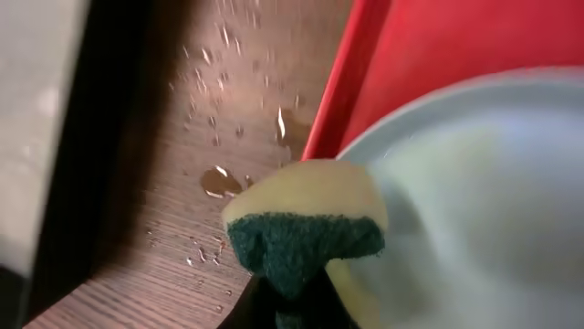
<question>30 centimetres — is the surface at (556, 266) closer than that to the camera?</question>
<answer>Yes.</answer>
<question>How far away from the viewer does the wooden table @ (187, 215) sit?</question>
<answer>16.3 centimetres.</answer>
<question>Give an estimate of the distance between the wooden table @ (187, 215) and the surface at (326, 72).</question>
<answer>10.5 centimetres.</answer>
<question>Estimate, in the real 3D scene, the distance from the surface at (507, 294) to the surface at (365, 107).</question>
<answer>10.0 centimetres.</answer>
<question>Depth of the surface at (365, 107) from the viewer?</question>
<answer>13.9 centimetres.</answer>
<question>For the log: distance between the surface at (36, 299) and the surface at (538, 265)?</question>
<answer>23.0 centimetres.</answer>
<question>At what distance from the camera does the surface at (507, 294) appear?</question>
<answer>12.2 centimetres.</answer>
